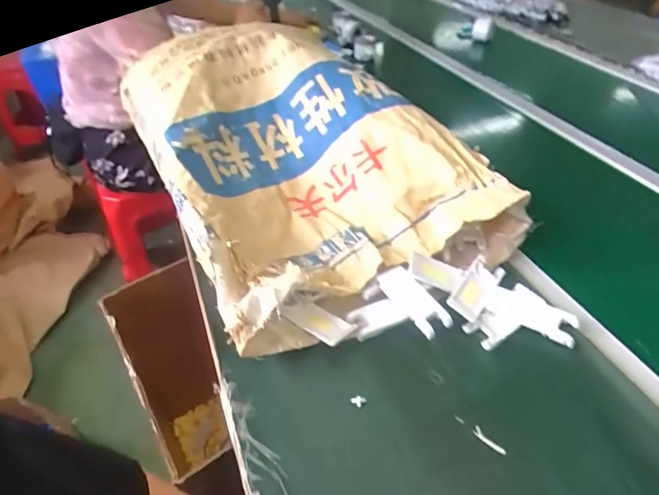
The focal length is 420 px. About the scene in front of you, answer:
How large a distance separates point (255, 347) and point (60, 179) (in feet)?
6.812

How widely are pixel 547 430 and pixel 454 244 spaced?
275mm

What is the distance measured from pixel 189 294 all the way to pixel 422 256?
72.6 centimetres

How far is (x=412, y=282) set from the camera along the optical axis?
21.24 inches

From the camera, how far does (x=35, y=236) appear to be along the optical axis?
6.530 ft

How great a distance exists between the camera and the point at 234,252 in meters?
0.519

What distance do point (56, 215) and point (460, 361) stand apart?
234.0cm

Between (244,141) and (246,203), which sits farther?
(244,141)

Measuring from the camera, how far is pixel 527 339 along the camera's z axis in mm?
505

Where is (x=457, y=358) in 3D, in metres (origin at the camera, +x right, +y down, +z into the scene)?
(0.149, 0.129, 0.492)

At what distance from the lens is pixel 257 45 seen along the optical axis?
2.674 ft

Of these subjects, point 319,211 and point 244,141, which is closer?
point 319,211

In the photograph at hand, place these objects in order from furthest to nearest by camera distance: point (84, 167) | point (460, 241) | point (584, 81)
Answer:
point (84, 167)
point (584, 81)
point (460, 241)

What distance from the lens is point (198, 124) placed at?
688 millimetres

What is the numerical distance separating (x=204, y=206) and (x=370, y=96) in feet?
0.986

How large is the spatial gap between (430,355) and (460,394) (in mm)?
52

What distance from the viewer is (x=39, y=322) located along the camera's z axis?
1.779m

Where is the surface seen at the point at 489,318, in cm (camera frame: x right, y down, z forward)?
(19.8, 8.8, 52.5)

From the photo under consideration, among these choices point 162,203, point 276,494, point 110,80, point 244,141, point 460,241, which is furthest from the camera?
point 162,203

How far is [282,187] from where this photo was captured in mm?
671

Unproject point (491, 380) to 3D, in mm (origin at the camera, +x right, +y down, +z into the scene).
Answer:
(182, 149, 476)

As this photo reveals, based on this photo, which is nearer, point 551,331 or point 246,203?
point 551,331

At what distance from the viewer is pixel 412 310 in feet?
1.714
